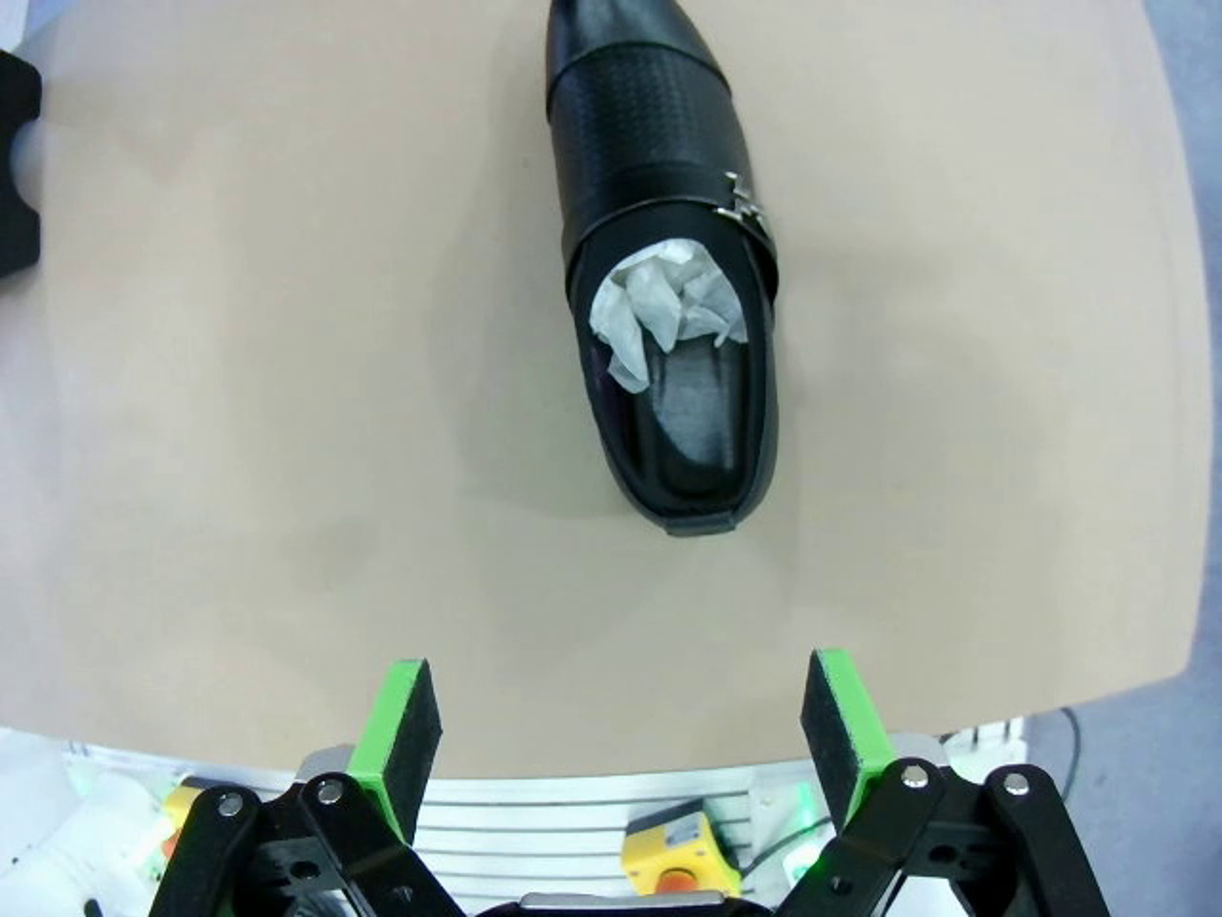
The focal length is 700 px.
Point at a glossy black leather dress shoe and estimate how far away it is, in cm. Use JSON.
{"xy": [646, 134], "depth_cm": 24.6}
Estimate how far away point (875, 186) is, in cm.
30.4
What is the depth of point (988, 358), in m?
0.31
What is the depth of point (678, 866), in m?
0.48
